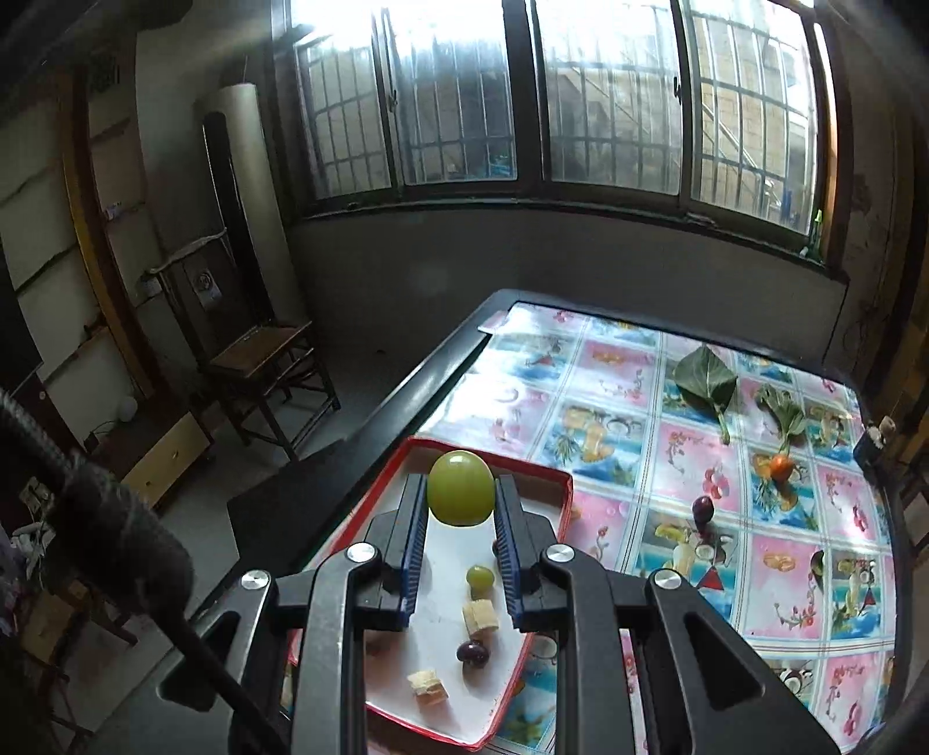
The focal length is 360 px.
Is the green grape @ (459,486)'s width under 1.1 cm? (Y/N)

N

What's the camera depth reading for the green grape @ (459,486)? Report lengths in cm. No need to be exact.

Roughly 11 cm from the viewpoint.

